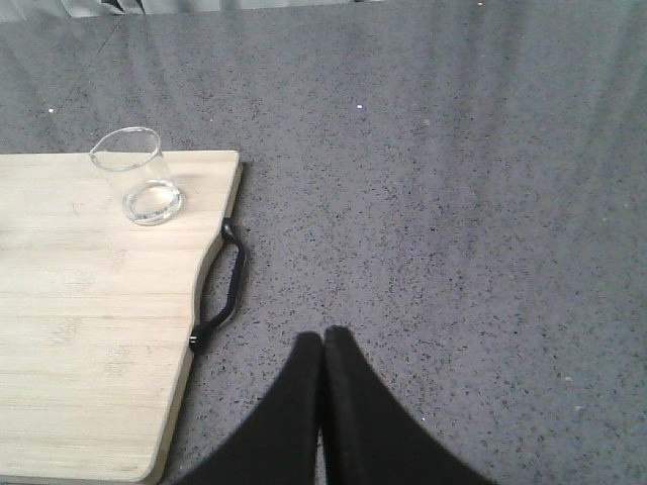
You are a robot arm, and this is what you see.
the point at [395, 200] depth (from camera): 0.415 meters
point-to-point distance the point at [159, 245]–the point at [336, 74]: 0.295 meters
distance from camera to the point at [50, 179]: 0.439 meters
